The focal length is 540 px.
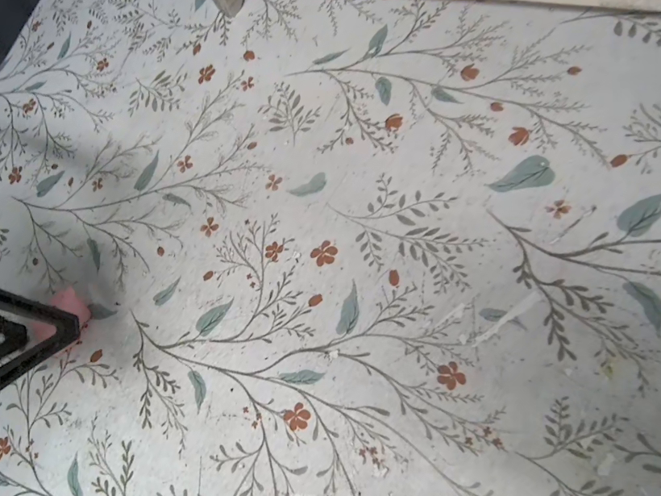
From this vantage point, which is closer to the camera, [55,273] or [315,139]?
[315,139]

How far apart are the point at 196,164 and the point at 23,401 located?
0.210 m

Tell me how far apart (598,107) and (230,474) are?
284 millimetres

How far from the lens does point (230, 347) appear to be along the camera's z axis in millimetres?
338

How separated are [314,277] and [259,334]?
1.88 inches

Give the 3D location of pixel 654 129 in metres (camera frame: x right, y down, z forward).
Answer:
(0.167, -0.057, 0.307)

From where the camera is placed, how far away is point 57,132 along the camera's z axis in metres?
0.488

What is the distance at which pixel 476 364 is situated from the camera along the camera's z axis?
0.941 ft

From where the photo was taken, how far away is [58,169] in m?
0.466

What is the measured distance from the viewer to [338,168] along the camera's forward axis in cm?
36.6

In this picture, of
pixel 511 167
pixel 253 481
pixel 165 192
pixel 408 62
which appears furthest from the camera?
pixel 165 192

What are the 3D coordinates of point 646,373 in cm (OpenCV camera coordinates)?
(14.3, 5.5, 26.2)

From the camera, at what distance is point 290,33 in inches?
16.95

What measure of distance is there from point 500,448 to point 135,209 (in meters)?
0.303

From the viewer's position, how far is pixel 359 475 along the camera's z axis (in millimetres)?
282

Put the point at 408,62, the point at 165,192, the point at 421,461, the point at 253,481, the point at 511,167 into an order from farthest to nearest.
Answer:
the point at 165,192 → the point at 408,62 → the point at 511,167 → the point at 253,481 → the point at 421,461

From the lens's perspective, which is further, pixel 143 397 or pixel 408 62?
pixel 408 62

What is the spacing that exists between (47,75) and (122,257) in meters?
0.245

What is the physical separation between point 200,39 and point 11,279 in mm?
248

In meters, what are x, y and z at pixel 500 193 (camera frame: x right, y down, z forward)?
(0.093, -0.028, 0.321)

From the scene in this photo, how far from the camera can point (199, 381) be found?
0.336 m

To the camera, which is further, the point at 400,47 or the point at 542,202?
the point at 400,47

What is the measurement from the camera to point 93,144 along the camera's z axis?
1.518 feet
